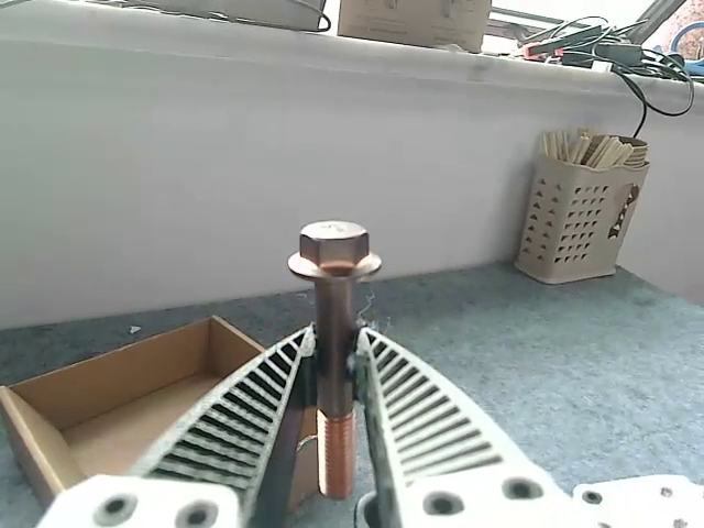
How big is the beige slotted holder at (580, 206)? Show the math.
Actual size ≈ 15.4 cm
Edges: (567, 280), (591, 169)
Size in the image = sqrt((591 - 567)^2 + (280 - 169)^2) = 114 px
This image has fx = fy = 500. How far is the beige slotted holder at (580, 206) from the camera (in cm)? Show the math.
Depth = focal length * actual size / size in the image = 500 * 15.4 / 114 = 67.5 cm
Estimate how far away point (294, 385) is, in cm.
10.9
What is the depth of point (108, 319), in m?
0.474
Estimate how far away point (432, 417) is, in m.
0.093
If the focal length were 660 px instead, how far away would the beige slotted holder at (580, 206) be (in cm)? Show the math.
Depth = focal length * actual size / size in the image = 660 * 15.4 / 114 = 89.2 cm
